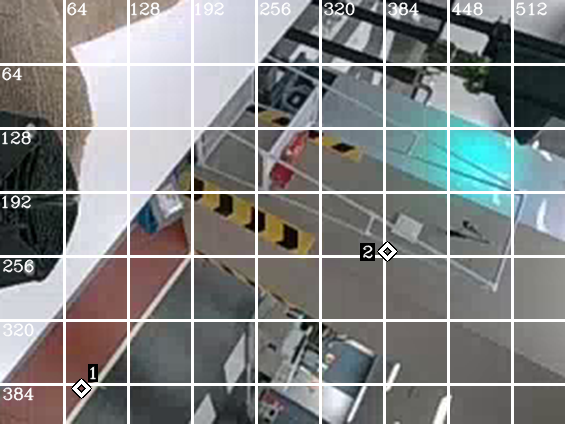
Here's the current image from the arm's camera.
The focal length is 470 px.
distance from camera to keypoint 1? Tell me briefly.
Looks like 8.5 feet.
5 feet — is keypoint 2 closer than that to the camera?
no
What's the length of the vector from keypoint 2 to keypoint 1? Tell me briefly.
Approximately 6.1 feet.
